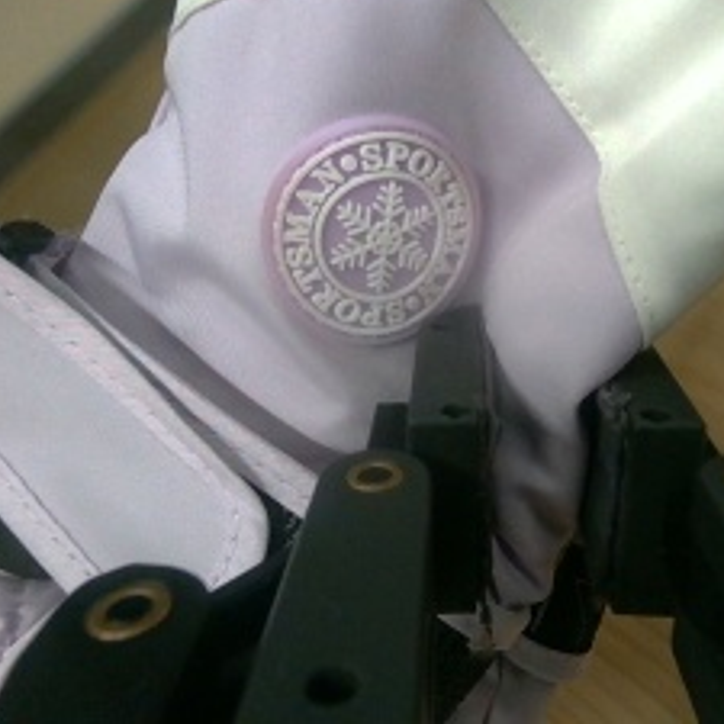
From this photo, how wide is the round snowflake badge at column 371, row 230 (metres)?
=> ~0.028m.
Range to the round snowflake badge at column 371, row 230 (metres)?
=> ~0.092m.
